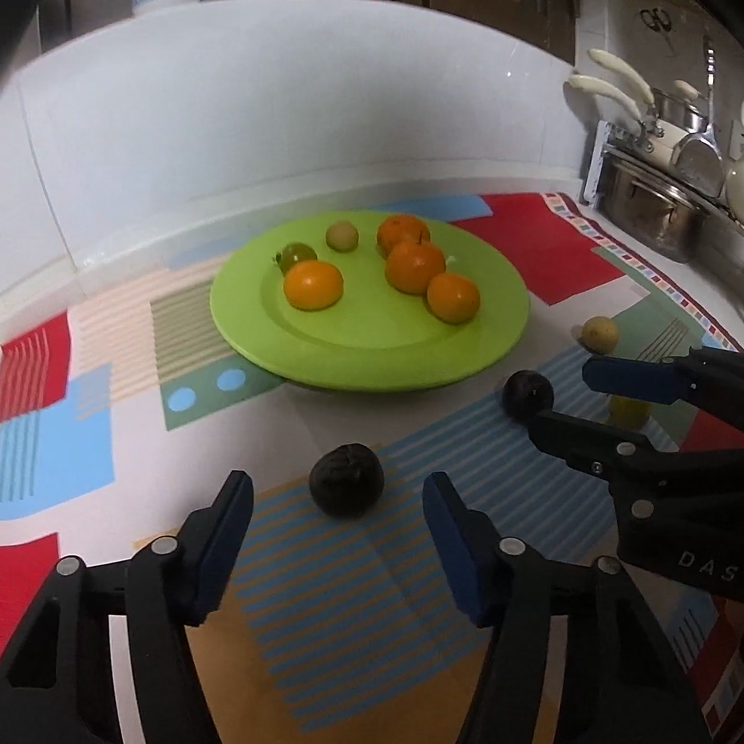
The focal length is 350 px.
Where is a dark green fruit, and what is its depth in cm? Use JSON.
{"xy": [346, 479], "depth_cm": 12.6}
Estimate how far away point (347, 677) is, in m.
0.10
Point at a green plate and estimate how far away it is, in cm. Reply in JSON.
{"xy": [378, 339], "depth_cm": 20.2}
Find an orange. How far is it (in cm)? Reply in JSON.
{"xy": [454, 298], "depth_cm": 19.3}
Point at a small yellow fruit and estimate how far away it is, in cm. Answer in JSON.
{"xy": [600, 332], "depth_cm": 18.3}
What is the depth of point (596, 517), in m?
0.12
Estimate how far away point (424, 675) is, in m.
0.09
